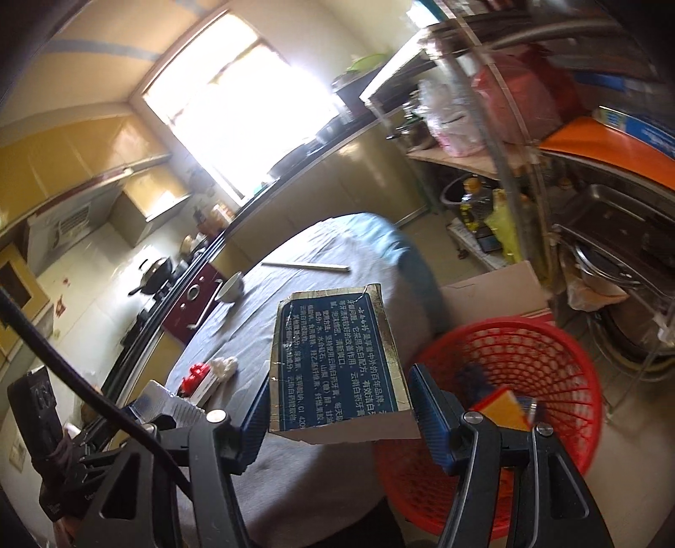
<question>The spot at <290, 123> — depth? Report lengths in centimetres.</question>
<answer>180.9 centimetres</answer>
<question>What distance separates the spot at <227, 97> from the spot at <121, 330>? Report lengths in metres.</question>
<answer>2.008 metres</answer>
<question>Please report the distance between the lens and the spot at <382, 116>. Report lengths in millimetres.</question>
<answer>834 millimetres</answer>
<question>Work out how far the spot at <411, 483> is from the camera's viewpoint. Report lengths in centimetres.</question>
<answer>21.7 centimetres</answer>
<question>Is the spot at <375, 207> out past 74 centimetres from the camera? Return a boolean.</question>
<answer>True</answer>
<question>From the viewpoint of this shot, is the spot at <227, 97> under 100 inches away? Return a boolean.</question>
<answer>True</answer>
